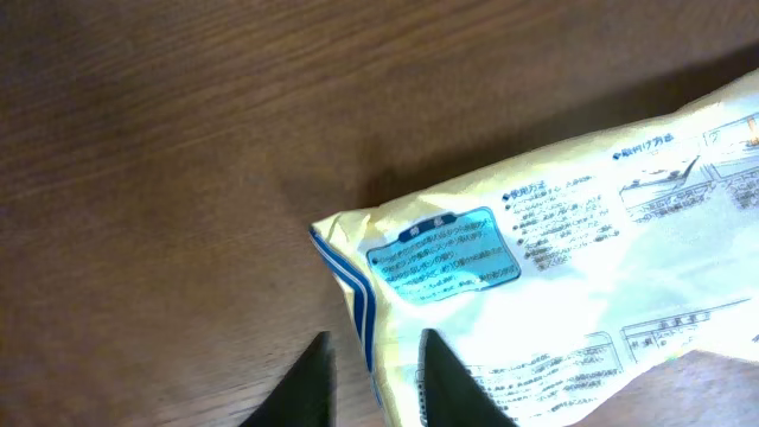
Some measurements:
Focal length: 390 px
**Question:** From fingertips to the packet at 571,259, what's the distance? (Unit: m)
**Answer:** About 0.100 m

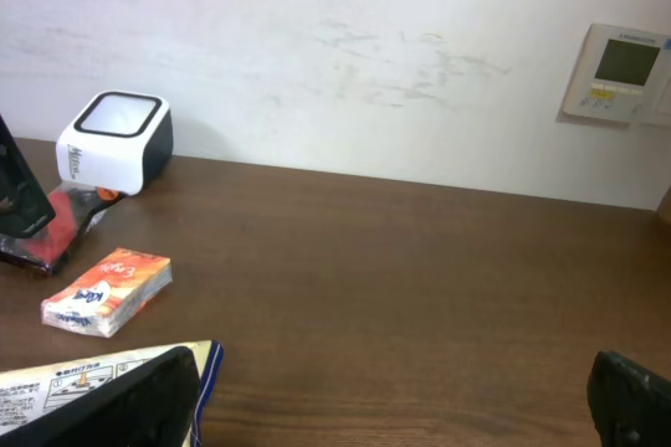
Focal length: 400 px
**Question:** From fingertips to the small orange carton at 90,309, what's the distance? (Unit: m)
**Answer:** About 0.284 m

